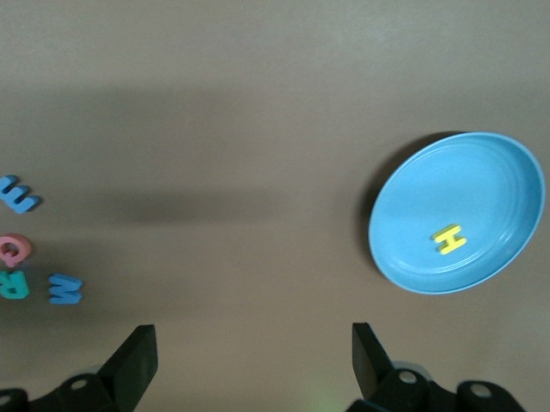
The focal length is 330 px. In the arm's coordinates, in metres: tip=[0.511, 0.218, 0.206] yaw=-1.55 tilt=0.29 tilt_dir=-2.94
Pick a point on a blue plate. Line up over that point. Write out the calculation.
Blue plate: pixel (430, 185)
Where the gripper would land: (253, 187)
Offset right in the picture ≈ 0.194 m
Offset up in the picture ≈ -0.004 m
Picture right, in the arm's axes = (cos(yaw), sin(yaw)) = (cos(-1.55), sin(-1.55)) = (0.021, -1.000)
Picture up, in the arm's axes = (-sin(yaw), cos(yaw)) = (1.000, 0.021)
Move = offset right · picture right + offset up · picture up = 0.194 · (0.021, -1.000) + (-0.004) · (1.000, 0.021) = (0.000, -0.194) m
Target = tip + move = (0.511, 0.218) + (0.000, -0.194) = (0.511, 0.024) m
Distance to move = √(0.000² + (-0.194)²) = 0.194 m
Lined up to begin with (within 0.02 m)? 0.194 ≥ 0.02, so no
